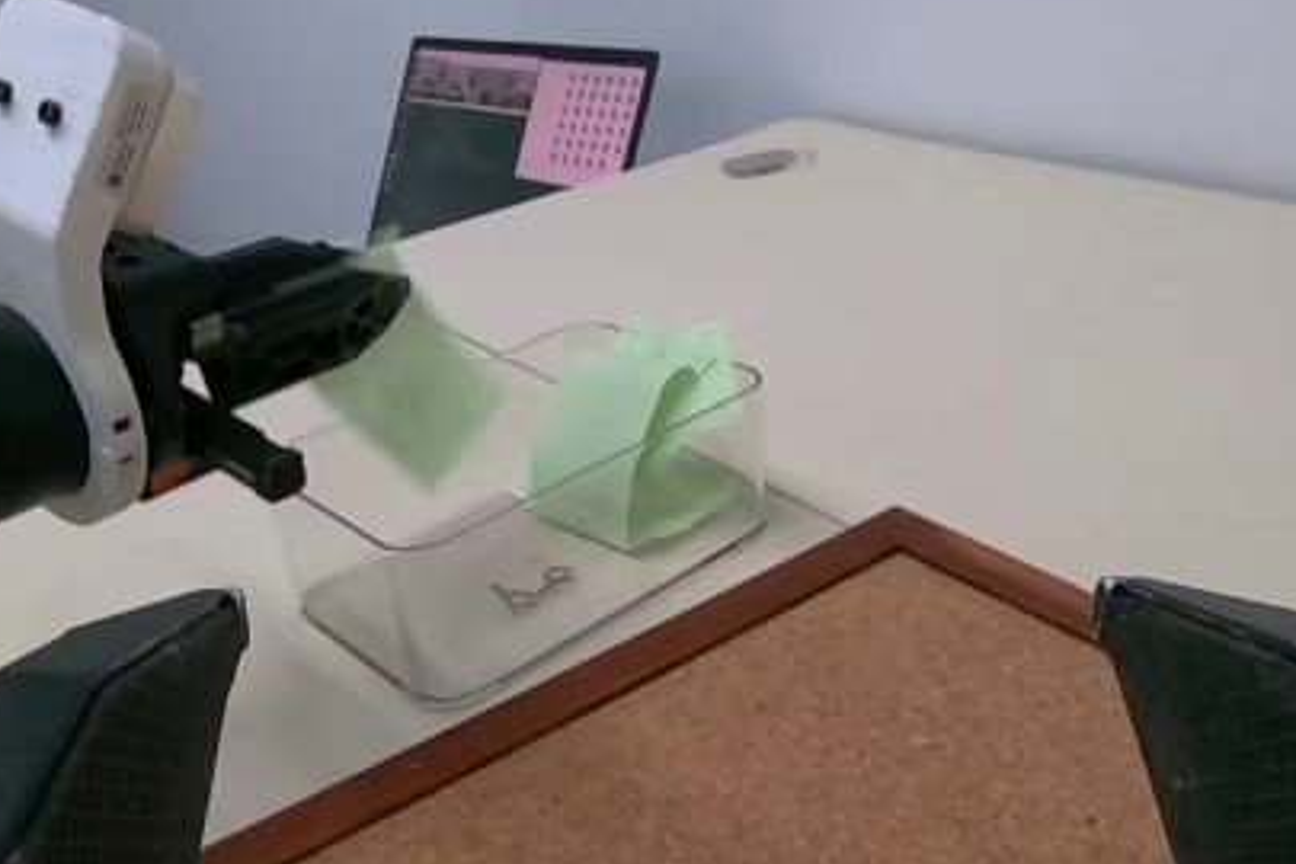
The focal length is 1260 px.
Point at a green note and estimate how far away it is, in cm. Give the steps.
Location: (417, 392)
Edges: (370, 436), (461, 351)
Span in pixels = √((461 − 370)² + (436 − 351)²) = 125 px
Actual span ≈ 3.8 cm
Distance from the camera = focal length × actual span / span in pixels = 1260 × 3.8 / 125 = 38.3 cm
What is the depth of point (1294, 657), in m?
0.077
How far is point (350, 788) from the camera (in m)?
0.317
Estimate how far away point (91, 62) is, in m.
0.251
